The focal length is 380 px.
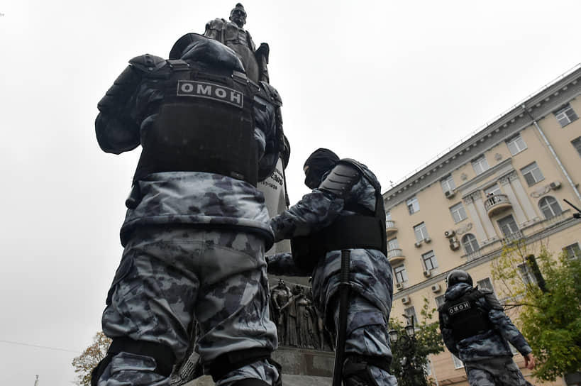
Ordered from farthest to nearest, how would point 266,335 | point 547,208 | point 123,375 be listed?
1. point 547,208
2. point 266,335
3. point 123,375

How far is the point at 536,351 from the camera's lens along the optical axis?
1406 cm

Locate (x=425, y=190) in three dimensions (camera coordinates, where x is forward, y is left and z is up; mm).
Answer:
(30859, -11096, 203)

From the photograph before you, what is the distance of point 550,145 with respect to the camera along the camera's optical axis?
24.0 metres

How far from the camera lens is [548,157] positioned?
78.4 feet

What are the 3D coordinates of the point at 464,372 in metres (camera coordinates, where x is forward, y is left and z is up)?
(22.97, -10.59, -10.96)

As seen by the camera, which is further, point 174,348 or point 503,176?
point 503,176

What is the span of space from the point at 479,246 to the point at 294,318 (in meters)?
24.9

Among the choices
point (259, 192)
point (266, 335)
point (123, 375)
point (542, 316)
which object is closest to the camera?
point (123, 375)

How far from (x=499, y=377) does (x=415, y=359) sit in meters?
12.7

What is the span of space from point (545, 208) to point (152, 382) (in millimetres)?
27418

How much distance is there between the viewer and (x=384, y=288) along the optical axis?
8.36 feet

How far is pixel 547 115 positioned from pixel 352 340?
2860cm

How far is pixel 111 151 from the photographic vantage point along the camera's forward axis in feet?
7.70

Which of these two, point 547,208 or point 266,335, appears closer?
point 266,335

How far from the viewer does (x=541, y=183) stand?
935 inches

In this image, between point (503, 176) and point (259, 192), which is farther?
point (503, 176)

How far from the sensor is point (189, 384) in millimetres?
3270

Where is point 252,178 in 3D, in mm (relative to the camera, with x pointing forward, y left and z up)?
(2041, 204, 79)

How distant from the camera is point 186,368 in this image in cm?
362

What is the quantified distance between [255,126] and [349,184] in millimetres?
870

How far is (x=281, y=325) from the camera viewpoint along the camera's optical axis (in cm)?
411

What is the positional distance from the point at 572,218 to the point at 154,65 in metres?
25.8
